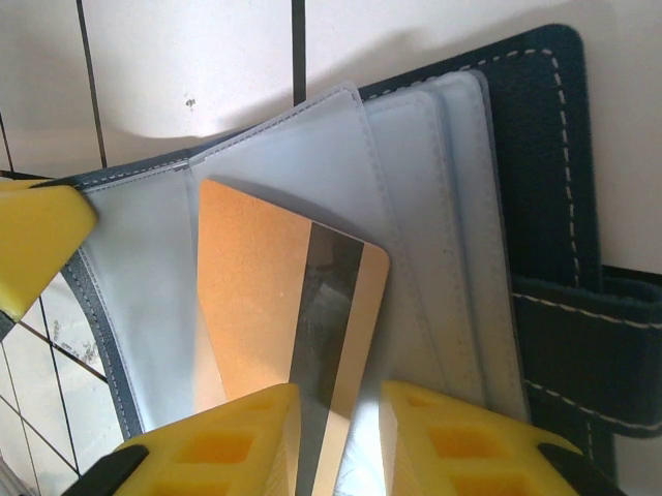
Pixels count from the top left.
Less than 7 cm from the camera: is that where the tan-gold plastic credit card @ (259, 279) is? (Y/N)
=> N
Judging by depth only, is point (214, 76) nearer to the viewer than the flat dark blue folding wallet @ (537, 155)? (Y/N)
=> N
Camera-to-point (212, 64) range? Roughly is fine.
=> Point (212, 64) is at a depth of 11 cm.
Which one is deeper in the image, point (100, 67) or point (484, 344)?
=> In terms of distance to the camera, between point (484, 344) and point (100, 67) the larger belongs to point (100, 67).
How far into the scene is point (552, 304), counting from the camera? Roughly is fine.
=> The estimated depth of point (552, 304) from the camera is 7 cm.
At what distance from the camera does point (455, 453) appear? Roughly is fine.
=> In camera coordinates, point (455, 453) has a depth of 7 cm.
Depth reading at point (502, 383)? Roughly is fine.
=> Looking through the camera, point (502, 383) is about 8 cm away.
